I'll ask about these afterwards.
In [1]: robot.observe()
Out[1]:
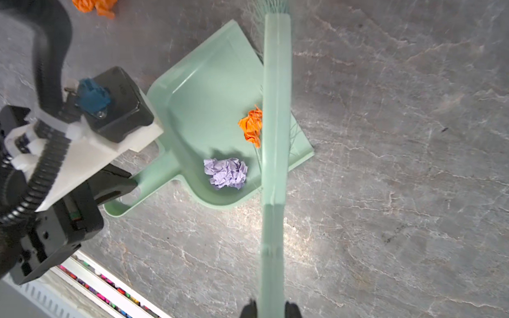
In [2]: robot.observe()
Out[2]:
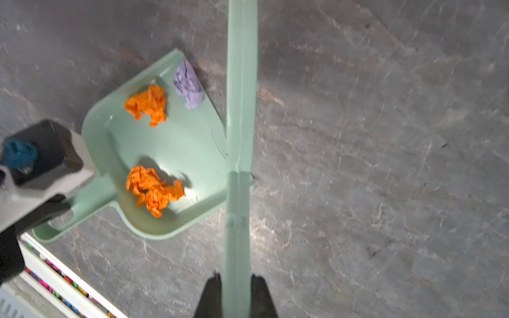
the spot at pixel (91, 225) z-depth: 334 millimetres
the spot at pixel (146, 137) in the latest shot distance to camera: 297 millimetres
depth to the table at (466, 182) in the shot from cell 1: 249 millimetres
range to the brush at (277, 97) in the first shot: 95 millimetres
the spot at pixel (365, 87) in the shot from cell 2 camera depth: 262 millimetres
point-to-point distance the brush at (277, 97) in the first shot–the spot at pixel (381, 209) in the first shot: 226 millimetres
